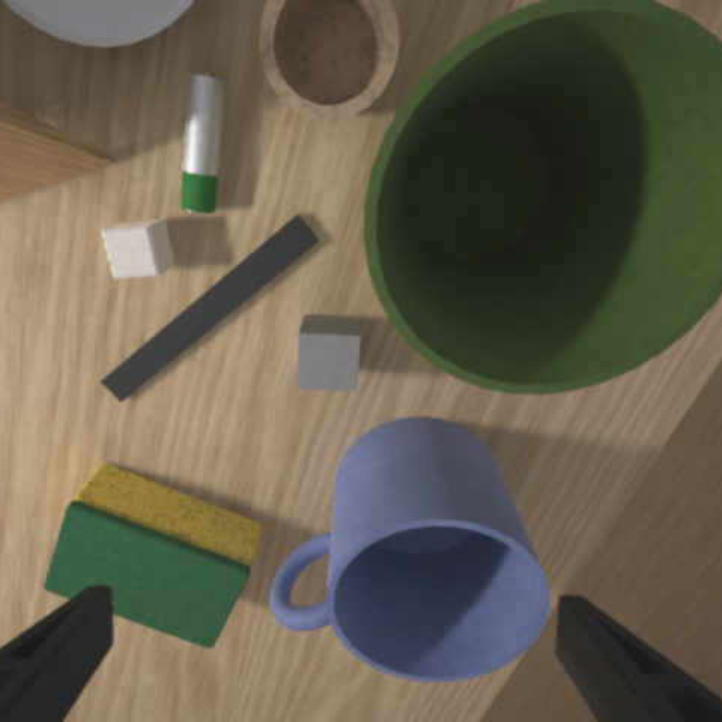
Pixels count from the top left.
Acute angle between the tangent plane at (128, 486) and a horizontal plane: 90 degrees
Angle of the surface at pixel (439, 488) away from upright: 0 degrees
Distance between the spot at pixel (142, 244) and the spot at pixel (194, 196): 2.9 cm
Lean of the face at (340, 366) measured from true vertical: 90 degrees
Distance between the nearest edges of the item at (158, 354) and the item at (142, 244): 1.8 cm
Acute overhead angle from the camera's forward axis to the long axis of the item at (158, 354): 52 degrees
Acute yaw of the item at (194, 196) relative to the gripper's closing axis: 80 degrees
